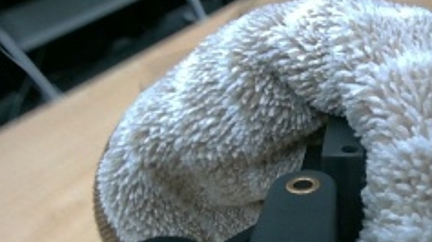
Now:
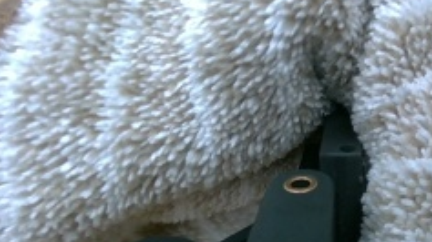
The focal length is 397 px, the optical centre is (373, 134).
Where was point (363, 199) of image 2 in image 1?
moved
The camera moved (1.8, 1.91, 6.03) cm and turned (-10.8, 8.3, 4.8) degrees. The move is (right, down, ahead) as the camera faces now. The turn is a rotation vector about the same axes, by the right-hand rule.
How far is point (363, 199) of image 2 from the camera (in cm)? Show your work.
Match in image 1: it moved, so can't triangulate
Estimated depth ≈ 8.0 cm
